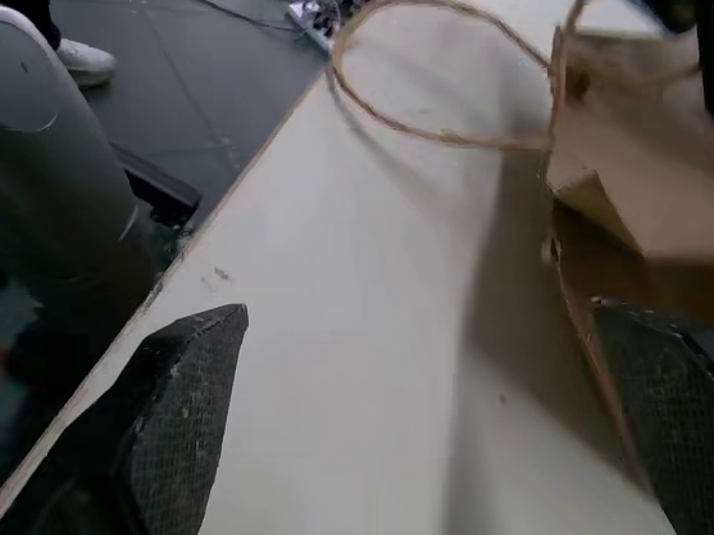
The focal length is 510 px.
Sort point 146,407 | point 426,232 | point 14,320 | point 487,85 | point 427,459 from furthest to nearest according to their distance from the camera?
point 14,320, point 487,85, point 426,232, point 427,459, point 146,407

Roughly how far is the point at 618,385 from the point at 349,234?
0.09 meters

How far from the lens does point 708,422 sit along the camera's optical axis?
0.218 ft

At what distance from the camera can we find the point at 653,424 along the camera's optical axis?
8.0cm

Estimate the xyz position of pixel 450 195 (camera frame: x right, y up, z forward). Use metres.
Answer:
(0.036, 0.028, 0.195)

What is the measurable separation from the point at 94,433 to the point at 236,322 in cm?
3.9

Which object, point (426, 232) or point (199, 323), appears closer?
point (199, 323)

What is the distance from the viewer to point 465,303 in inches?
6.54

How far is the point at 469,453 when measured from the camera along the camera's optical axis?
0.443ft

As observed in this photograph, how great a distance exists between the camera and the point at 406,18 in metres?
0.26

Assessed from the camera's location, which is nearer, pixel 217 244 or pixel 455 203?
pixel 217 244

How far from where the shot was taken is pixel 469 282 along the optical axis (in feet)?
0.57

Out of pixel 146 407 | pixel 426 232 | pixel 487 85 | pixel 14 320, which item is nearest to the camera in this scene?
pixel 146 407

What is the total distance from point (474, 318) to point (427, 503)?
0.06 metres

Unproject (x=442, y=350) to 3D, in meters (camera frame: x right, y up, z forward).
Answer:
(0.026, -0.025, 0.151)

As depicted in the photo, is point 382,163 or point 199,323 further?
point 382,163

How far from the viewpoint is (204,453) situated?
3.10 inches

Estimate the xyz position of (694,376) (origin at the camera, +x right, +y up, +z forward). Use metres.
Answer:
(0.048, -0.015, 0.069)

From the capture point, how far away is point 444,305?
0.528 ft

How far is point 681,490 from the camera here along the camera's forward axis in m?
0.07

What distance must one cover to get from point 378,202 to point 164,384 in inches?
4.71

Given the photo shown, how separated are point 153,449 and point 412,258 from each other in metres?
0.12
